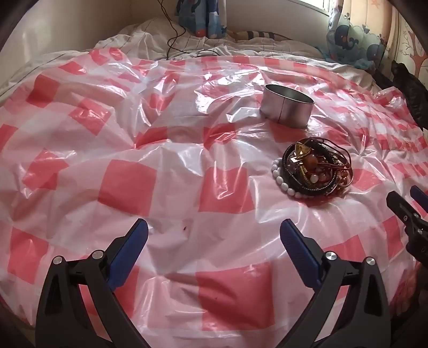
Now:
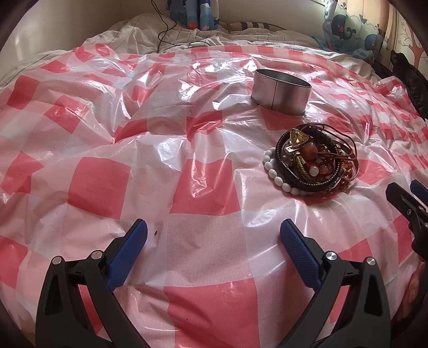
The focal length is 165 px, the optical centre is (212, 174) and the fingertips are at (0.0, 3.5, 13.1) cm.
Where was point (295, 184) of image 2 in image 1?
[298, 189]
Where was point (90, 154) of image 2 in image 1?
[118, 157]
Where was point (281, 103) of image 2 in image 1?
[286, 118]
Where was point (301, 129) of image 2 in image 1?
[304, 143]
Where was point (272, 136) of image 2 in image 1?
[279, 148]
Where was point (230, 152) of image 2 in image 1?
[245, 161]
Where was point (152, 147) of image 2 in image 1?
[176, 154]
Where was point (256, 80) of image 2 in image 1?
[265, 96]
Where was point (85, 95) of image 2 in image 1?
[107, 100]
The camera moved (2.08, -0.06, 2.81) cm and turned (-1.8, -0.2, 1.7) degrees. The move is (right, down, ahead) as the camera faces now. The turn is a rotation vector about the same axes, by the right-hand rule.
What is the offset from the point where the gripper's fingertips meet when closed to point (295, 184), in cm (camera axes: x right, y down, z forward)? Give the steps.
In image 1: (298, 189)
Lens distortion: too large to triangulate
Estimated depth ≈ 14.5 cm
Right of the camera ≈ 8.0 cm
Down from the camera ≈ 0.9 cm
From the fingertips = (right, down, depth) - fingertips = (8.0, 0.9, 14.5) - (0.0, 3.5, 13.1) = (8.0, -2.6, 1.4) cm
Between the fingers? no
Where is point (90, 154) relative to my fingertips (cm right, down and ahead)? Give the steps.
In image 1: (118, 157)
Lens distortion: too large to triangulate
Estimated depth ≈ 13.7 cm
Right of the camera ≈ -12.8 cm
Down from the camera ≈ -2.1 cm
From the fingertips = (right, down, depth) - fingertips = (-12.8, -2.1, 13.7) - (0.0, 3.5, 13.1) = (-12.8, -5.6, 0.6) cm
Between the fingers? no
